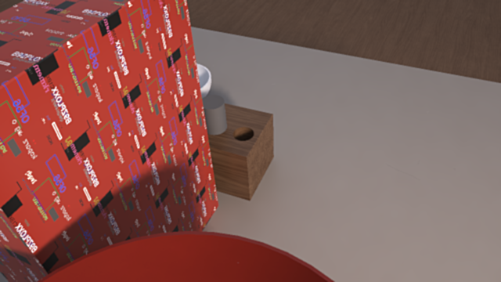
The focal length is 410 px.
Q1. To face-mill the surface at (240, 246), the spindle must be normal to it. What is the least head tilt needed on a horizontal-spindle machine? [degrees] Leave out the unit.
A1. 1

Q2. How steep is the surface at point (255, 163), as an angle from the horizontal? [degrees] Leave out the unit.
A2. 90

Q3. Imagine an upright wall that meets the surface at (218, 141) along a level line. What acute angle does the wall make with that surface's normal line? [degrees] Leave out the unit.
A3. 0

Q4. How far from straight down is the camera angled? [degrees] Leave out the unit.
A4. 48

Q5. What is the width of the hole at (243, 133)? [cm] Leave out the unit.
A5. 2.3

